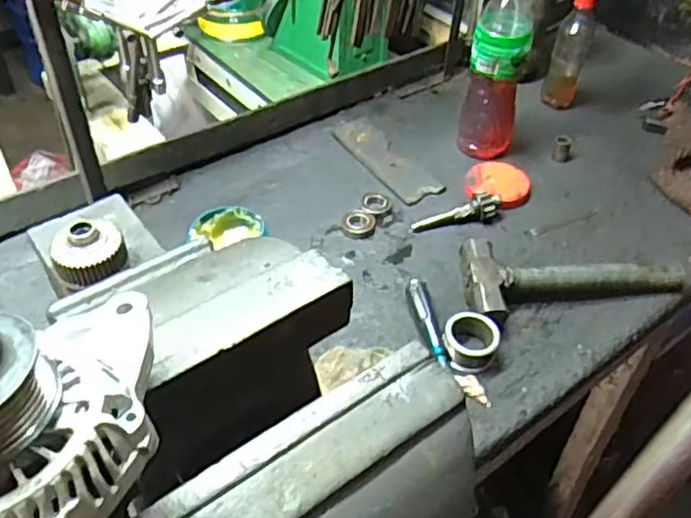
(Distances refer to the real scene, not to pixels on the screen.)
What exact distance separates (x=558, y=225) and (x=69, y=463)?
706mm

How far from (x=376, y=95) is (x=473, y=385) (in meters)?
0.531

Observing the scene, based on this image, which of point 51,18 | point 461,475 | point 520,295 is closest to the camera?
point 461,475

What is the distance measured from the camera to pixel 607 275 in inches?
29.56

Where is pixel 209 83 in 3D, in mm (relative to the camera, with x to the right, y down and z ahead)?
(-275, -355, 1312)

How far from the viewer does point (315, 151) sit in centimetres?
95.9

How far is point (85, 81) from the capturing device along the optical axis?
1140 millimetres

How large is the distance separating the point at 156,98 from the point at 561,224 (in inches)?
40.49

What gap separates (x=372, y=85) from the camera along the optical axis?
102.9cm

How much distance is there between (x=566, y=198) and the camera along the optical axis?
0.869m

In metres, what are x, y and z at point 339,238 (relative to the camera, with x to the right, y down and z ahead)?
(-0.008, -0.027, 0.838)

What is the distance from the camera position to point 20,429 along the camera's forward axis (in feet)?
0.896

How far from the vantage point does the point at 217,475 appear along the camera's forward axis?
345 millimetres

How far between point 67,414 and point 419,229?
602 mm

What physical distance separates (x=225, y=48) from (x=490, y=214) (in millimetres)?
662

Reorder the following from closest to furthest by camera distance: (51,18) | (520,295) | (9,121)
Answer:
(51,18) → (520,295) → (9,121)

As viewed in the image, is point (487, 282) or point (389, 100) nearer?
point (487, 282)

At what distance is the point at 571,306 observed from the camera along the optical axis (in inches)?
30.28

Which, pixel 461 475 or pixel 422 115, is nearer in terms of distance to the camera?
pixel 461 475

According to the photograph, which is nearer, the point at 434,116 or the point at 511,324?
the point at 511,324

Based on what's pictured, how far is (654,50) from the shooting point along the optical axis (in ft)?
3.550

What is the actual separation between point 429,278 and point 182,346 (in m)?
0.437

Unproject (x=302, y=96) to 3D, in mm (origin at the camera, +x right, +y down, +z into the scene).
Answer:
(-65, -245, 978)
